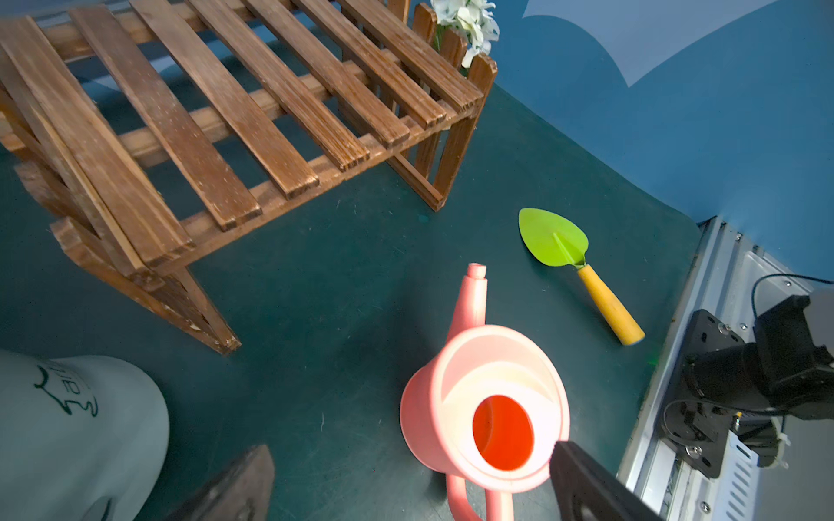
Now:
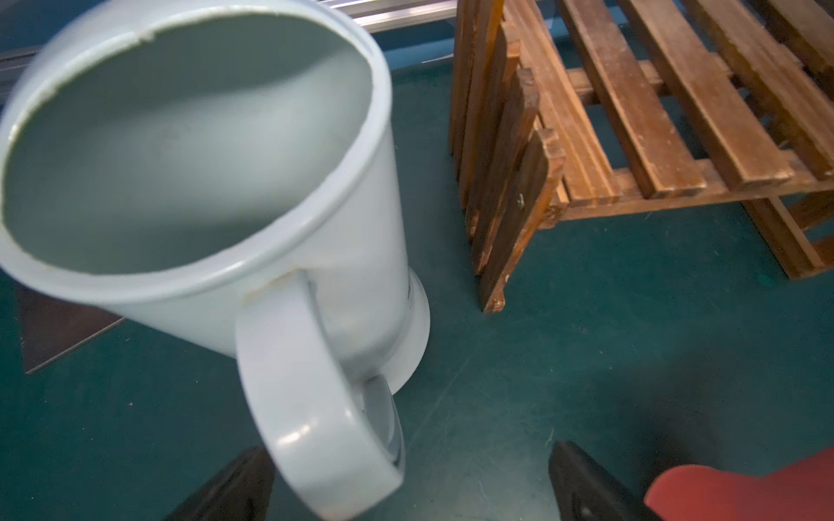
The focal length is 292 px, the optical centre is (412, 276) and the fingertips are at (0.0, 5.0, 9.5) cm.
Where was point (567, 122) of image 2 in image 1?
[126, 190]
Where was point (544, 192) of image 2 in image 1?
[97, 273]
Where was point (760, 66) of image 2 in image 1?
[287, 98]
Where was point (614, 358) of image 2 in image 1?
[349, 327]
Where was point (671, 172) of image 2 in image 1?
[230, 205]
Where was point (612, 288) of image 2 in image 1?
[330, 273]
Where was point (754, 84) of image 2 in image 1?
[289, 111]
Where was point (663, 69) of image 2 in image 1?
[218, 114]
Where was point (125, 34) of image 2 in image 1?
out of view
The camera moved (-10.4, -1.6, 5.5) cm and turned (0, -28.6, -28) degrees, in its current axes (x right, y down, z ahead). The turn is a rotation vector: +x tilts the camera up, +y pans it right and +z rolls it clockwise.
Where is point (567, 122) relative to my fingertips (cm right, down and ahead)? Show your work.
Same point in image 1: (126, 190)
Lens distortion: small
Without the rotation = (126, 190) rotated by (0, 28.6, 28) degrees = (376, 144)
Parallax in x = 376 - 567 = -191 px
Pixels from centre = 376 - 412 = -36 px
Depth = (focal length × move right - pixels from centre × move ahead) / parallax = (292 × (-10.4) - (-36) × 5.5) / (-191) = (-3036.8 - (-198)) / (-191) = -2838.8 / (-191) = 14.9 cm
Right of the camera ≈ 7.9 cm
Down from the camera ≈ -7.4 cm
From the fingertips = (right, down, depth) - fingertips = (7.9, -7.4, 14.9) - (0.0, 5.0, 9.5) = (7.9, -12.4, 5.4) cm
Between the fingers? no
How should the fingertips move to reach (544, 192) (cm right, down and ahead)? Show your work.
Same point in image 1: (97, 273)
Lens distortion: small
Without the rotation = (97, 273) rotated by (0, 28.6, 28) degrees = (335, 196)
Parallax in x = 335 - 544 = -209 px
Pixels from centre = 335 - 412 = -77 px
Depth = (focal length × move right - pixels from centre × move ahead) / parallax = (292 × (-10.4) - (-77) × 5.5) / (-209) = (-3036.8 - (-423.5)) / (-209) = -2613.3 / (-209) = 12.5 cm
Right of the camera ≈ 5.6 cm
Down from the camera ≈ -3.4 cm
From the fingertips = (right, down, depth) - fingertips = (5.6, -3.4, 12.5) - (0.0, 5.0, 9.5) = (5.6, -8.4, 3.0) cm
Between the fingers? no
